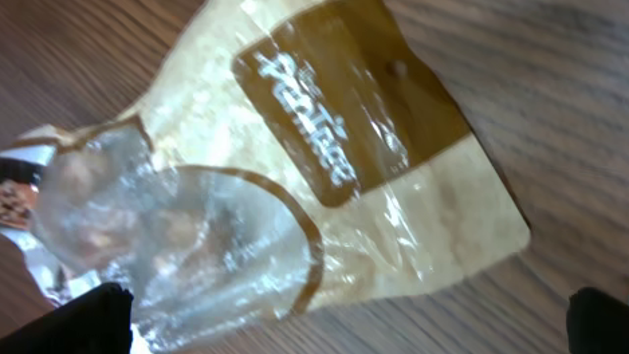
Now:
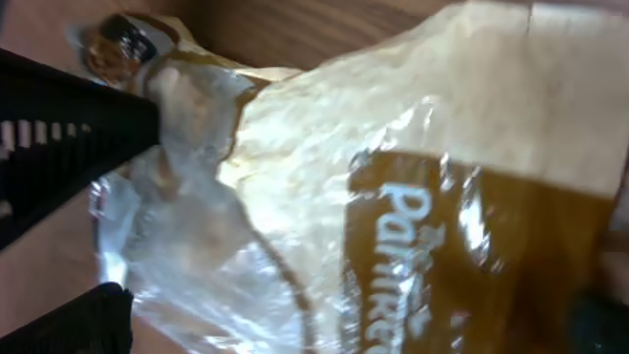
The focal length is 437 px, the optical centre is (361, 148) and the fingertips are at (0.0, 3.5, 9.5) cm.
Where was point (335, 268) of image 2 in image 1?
[275, 144]
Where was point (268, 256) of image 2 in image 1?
[227, 175]
